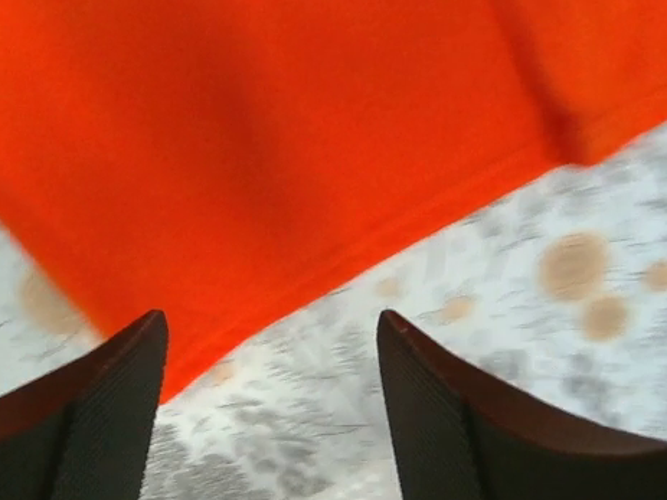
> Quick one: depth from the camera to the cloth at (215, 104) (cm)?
25.6
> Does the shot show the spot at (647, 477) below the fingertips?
yes
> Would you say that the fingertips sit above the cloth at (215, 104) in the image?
no
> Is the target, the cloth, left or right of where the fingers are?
left
